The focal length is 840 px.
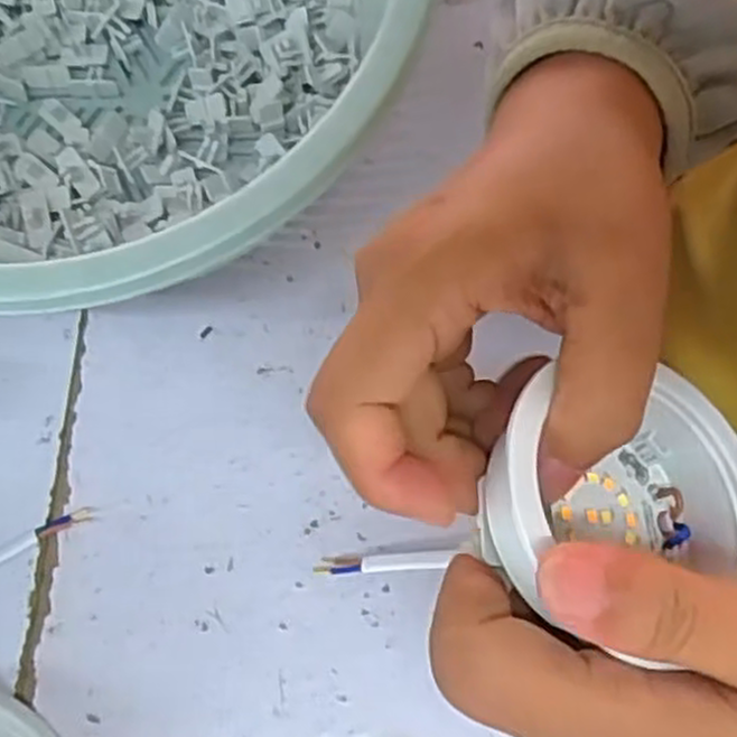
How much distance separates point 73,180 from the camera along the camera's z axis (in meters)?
0.33

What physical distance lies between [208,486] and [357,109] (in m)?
0.15

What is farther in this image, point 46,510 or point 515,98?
point 46,510

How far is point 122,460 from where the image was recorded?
1.031 ft

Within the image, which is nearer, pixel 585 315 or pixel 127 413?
pixel 585 315

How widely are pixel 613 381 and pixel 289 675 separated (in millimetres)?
164

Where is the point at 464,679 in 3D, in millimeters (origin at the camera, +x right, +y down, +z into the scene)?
(20, 65, 183)

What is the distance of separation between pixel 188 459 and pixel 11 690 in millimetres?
98

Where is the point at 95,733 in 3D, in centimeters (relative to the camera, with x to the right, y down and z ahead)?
(-9.2, 12.2, 28.8)

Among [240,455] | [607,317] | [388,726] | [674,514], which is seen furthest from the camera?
[240,455]

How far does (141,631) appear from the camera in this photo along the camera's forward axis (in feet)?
0.97

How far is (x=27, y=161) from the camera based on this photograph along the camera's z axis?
1.104ft

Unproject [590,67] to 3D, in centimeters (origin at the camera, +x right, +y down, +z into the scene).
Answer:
(5.9, -8.0, 22.1)

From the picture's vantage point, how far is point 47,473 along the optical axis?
315 mm

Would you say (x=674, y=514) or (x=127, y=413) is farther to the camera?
(x=127, y=413)

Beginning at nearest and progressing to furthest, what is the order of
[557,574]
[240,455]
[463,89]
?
[557,574] < [240,455] < [463,89]

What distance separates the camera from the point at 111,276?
232 mm

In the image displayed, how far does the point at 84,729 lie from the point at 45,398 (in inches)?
4.67

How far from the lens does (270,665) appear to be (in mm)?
291

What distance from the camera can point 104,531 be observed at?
1.004 feet

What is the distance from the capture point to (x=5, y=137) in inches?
13.59

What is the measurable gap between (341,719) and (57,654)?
10.1 cm

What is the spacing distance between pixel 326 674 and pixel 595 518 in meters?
0.12
